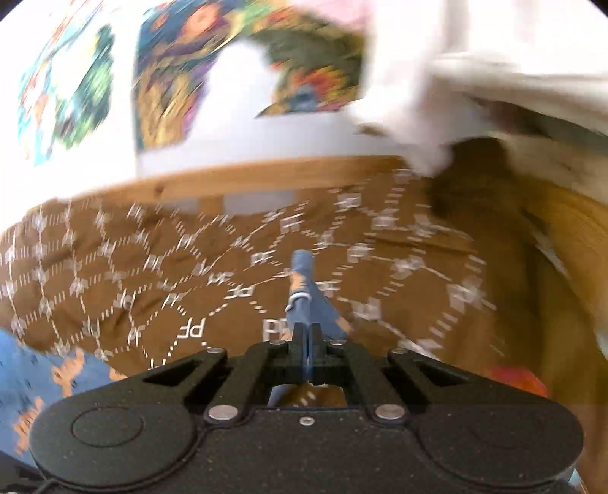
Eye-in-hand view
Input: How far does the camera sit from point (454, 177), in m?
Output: 0.323 m
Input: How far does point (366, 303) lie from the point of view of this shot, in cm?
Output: 26.5 cm
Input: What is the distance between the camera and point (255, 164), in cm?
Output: 49.0 cm
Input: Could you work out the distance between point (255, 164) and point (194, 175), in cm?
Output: 12.5 cm
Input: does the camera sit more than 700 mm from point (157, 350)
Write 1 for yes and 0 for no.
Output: 0
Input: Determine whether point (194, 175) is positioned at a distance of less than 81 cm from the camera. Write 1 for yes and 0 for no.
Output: 1
